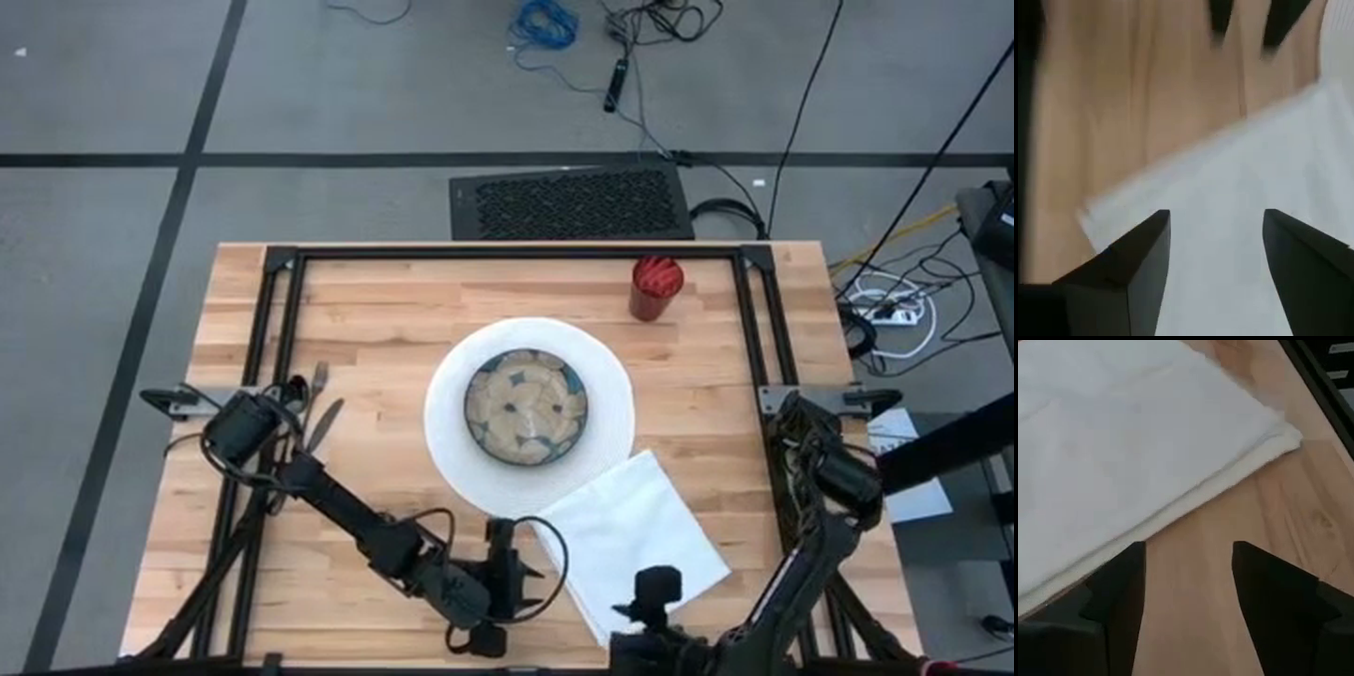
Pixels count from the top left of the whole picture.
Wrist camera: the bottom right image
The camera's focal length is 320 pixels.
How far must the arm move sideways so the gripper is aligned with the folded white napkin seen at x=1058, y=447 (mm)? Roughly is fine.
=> 78 to the left
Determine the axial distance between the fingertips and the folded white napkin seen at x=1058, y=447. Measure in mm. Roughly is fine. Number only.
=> 115
